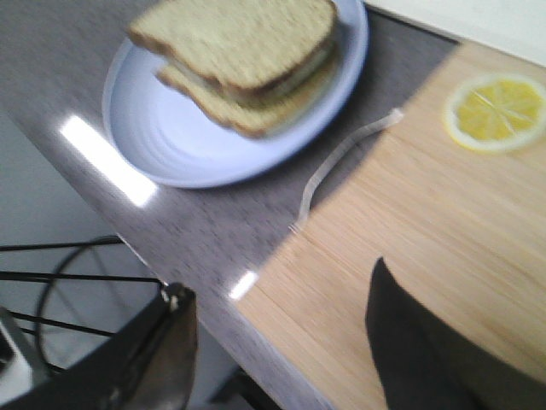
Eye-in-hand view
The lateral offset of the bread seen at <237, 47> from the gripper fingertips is 28 millimeters left.
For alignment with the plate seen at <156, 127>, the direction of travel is left.
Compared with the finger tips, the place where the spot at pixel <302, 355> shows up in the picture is lower.
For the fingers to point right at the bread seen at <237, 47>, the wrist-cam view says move up.
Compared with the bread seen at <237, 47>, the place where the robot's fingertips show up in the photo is lower.
